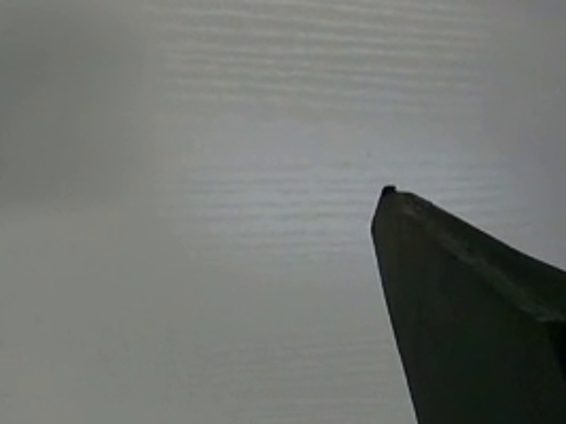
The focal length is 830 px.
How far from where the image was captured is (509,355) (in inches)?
3.98

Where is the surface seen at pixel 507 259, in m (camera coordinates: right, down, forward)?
(0.028, 0.006, 0.113)

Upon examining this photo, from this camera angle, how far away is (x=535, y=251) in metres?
0.33

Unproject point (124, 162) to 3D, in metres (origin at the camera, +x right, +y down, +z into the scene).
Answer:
(-0.051, -0.016, 0.262)

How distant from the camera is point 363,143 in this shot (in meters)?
0.29

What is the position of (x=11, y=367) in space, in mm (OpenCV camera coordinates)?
(-93, 54, 283)

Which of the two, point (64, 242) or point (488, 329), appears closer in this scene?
point (488, 329)

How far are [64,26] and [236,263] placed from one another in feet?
0.34

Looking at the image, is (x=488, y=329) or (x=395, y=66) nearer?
(x=488, y=329)

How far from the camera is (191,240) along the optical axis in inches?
11.10

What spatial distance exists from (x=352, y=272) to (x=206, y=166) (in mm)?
70

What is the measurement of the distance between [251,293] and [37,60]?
0.11 meters

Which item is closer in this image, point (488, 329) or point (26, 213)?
point (488, 329)

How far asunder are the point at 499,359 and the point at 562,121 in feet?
0.72

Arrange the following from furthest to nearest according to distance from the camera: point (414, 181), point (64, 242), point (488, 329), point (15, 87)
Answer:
point (414, 181) → point (64, 242) → point (15, 87) → point (488, 329)

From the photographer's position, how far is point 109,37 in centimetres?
24.3

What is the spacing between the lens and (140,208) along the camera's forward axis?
0.889 feet

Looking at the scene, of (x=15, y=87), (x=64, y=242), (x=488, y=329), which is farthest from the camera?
(x=64, y=242)

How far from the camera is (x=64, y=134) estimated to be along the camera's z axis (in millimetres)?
252

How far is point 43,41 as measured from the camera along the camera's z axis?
237 millimetres

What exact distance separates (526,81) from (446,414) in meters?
0.20

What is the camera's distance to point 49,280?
0.27 meters

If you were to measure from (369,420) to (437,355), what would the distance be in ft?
0.73
